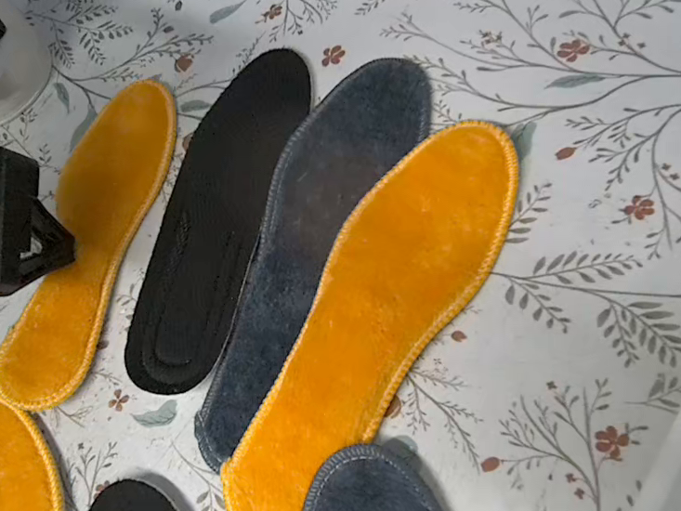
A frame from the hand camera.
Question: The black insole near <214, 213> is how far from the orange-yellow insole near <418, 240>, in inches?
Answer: roughly 5.1 in

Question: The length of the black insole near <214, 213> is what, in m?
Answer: Estimated 0.233 m.

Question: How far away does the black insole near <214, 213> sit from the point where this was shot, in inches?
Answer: The black insole near <214, 213> sits about 15.2 in away.

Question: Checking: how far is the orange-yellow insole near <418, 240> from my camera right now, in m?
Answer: About 0.328 m from the camera.

